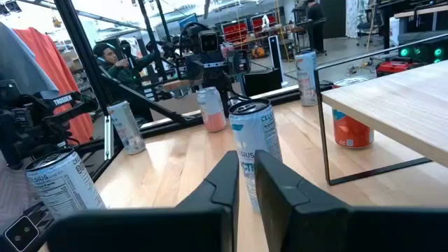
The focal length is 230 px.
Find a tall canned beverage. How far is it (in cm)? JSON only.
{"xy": [305, 58], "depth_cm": 62.1}
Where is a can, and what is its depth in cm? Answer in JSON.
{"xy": [58, 176], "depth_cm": 27.6}
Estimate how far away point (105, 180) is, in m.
0.550
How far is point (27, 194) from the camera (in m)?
0.425
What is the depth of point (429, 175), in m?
0.312
